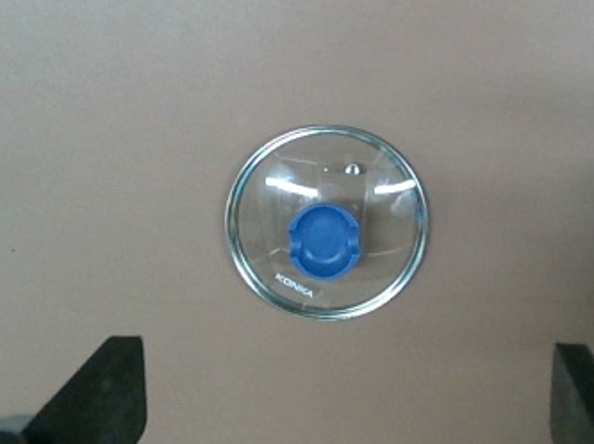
Query: depth of the lid located at (325,222)
Measure in millimeters. A rough figure will do.
Result: 535
Query: how much left or right till im lined up with the lid located at (325,222)
Measure in millimeters. A rough figure will do.
Result: 42 left
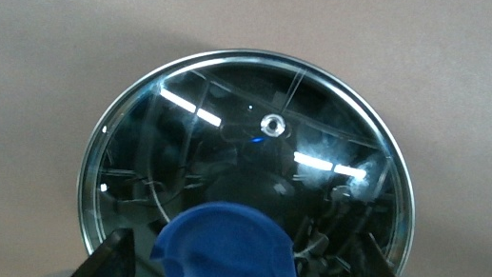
Query: depth of the blue knob located at (227,267)
Measure in millimeters. A rough figure will do.
Result: 145
Query: how much left or right till im lined up with the blue knob located at (227,267)
Measure in millimeters. A rough figure will do.
Result: 5 left
